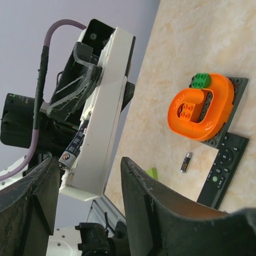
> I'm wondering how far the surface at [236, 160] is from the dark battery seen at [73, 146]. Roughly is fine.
308 millimetres
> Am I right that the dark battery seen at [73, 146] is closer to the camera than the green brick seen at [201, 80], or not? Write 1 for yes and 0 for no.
1
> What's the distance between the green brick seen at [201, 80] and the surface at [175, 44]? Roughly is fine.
210 millimetres
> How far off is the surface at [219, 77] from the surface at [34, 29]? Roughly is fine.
535 millimetres
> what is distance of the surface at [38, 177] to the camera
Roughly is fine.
98 millimetres
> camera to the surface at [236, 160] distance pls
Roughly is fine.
383 millimetres
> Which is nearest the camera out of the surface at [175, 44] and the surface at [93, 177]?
The surface at [93, 177]
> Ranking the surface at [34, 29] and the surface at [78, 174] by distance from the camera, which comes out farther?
The surface at [34, 29]
